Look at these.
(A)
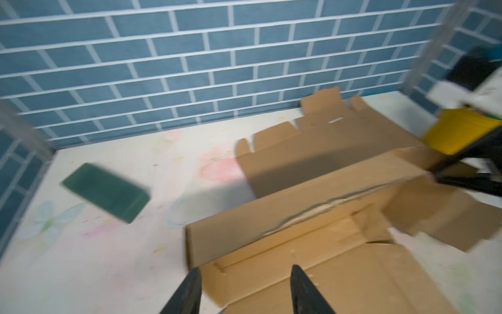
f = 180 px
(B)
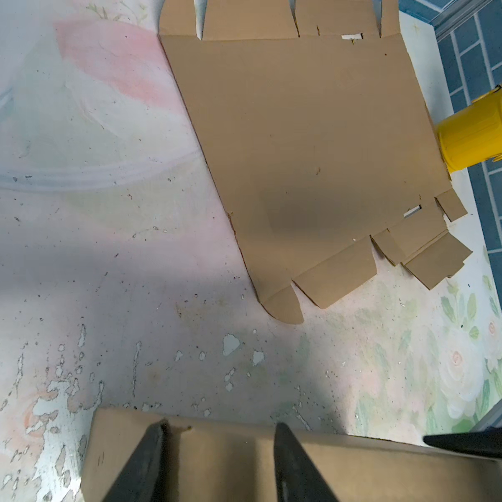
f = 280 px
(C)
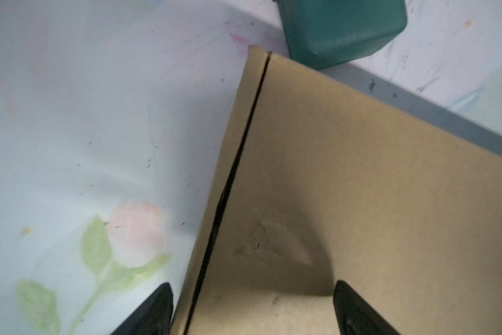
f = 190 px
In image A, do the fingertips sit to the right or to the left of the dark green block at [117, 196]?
right
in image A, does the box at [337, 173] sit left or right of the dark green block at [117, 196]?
right
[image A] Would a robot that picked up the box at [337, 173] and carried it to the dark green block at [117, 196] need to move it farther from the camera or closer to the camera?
farther
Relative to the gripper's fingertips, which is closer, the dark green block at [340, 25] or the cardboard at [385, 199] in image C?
the cardboard
